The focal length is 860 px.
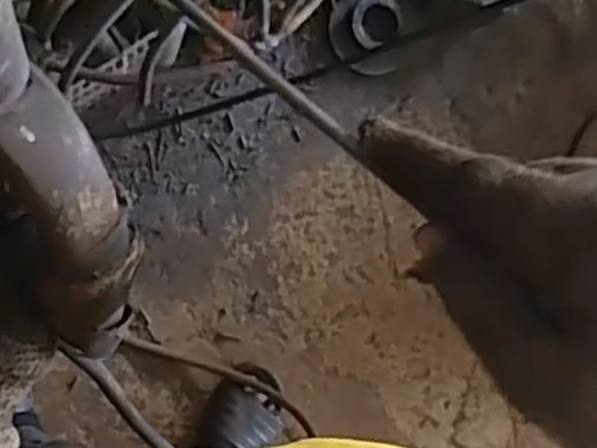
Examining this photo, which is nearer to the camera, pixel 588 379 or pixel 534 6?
pixel 588 379

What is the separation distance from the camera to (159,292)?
1266mm

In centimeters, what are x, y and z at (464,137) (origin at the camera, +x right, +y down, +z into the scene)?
(25.9, -13.5, 141.5)

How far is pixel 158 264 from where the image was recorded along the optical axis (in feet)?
4.147

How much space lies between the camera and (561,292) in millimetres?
246

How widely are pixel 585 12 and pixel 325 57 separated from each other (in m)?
0.440

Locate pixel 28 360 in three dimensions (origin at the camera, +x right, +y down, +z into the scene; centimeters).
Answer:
(-9.9, 5.0, 30.7)

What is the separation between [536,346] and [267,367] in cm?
106.5

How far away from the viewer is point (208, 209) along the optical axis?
1.294 m

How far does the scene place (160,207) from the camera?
1276 millimetres

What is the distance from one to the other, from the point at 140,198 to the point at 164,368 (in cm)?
25.5

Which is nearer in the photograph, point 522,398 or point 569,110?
point 522,398

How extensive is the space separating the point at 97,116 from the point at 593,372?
1069 mm

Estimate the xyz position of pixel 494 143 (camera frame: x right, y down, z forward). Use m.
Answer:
(0.309, -0.127, 1.434)

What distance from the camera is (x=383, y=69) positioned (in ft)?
4.516

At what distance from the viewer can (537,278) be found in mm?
251

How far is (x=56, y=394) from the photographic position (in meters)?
1.216

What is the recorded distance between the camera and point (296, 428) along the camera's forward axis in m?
1.259

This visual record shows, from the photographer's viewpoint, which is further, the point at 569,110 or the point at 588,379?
the point at 569,110

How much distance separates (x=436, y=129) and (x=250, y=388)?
0.505 m

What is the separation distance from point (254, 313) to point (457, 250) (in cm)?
104.3
